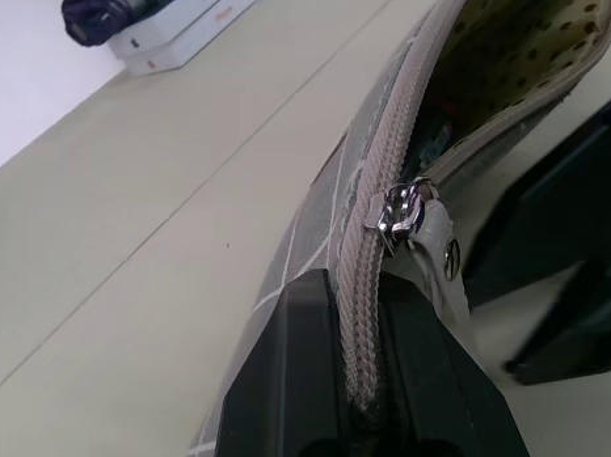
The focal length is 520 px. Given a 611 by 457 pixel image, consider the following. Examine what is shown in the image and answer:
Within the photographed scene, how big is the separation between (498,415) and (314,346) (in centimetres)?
2.4

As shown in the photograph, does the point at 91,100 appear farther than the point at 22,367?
Yes

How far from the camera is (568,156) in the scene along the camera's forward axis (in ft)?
0.402

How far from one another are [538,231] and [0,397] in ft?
0.784

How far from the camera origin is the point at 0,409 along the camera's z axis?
227mm

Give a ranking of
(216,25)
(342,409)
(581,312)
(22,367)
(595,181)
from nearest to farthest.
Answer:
(342,409)
(581,312)
(595,181)
(22,367)
(216,25)

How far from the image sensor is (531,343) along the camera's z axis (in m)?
0.108

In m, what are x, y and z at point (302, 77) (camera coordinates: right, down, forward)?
(-0.003, -0.104, 0.360)

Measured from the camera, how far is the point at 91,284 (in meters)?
0.278

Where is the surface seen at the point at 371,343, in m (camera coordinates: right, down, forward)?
(0.009, 0.015, 0.069)

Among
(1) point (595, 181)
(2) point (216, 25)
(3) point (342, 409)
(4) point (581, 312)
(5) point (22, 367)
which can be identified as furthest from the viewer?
(2) point (216, 25)

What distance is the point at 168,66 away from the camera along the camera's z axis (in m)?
0.539

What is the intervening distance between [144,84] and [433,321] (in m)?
0.535

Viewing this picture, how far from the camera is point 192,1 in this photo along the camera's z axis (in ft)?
1.763

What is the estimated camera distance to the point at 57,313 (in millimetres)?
271

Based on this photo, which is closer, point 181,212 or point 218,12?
point 181,212

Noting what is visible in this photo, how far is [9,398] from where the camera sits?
0.757 feet

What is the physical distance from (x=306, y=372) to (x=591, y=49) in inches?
4.82

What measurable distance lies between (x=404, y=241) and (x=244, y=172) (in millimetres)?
223

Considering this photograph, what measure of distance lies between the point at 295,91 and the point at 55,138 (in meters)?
0.328

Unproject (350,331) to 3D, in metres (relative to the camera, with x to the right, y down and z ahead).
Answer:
(0.006, 0.014, 0.070)

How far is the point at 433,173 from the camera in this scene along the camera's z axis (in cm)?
10.5

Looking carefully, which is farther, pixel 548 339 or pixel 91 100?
pixel 91 100
